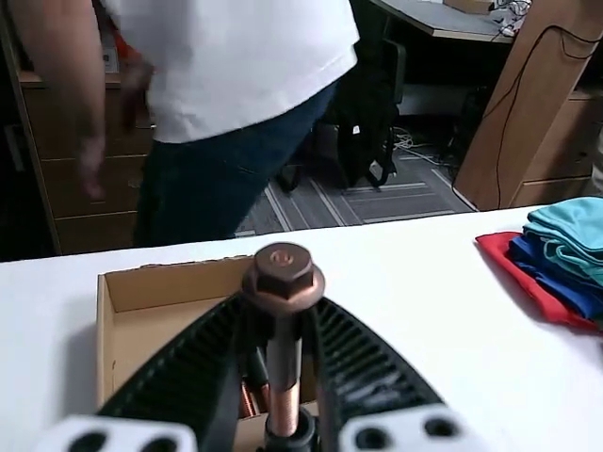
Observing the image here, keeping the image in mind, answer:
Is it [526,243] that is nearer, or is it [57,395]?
[57,395]

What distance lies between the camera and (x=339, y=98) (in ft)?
5.921

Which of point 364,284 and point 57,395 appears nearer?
point 57,395

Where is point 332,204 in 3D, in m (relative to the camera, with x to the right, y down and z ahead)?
(0.134, -0.091, 1.886)

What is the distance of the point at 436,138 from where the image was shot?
260.9 centimetres

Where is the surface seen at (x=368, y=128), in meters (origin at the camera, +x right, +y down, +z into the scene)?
(0.289, -0.417, 1.835)

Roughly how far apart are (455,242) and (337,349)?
1.617ft

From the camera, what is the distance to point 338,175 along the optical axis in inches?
82.41

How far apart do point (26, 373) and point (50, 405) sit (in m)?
0.038

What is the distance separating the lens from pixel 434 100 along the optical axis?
2.545 meters

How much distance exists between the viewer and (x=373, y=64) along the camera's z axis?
6.028ft

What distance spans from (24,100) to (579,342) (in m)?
1.292

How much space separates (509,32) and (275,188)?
1.205 metres

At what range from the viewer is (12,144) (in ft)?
5.773

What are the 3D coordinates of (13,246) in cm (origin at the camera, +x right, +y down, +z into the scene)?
(-99.6, 7.3, 147.4)

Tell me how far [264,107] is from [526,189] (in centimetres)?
158.6

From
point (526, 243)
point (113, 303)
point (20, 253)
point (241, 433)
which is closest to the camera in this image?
point (241, 433)

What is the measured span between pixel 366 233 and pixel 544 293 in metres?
0.207

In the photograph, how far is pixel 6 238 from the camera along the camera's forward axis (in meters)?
1.501

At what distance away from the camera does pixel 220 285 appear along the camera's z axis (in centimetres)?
41.7

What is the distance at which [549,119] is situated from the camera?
161.9cm

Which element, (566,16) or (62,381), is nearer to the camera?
(62,381)

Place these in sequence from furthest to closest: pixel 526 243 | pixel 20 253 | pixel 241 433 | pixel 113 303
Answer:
1. pixel 20 253
2. pixel 526 243
3. pixel 113 303
4. pixel 241 433
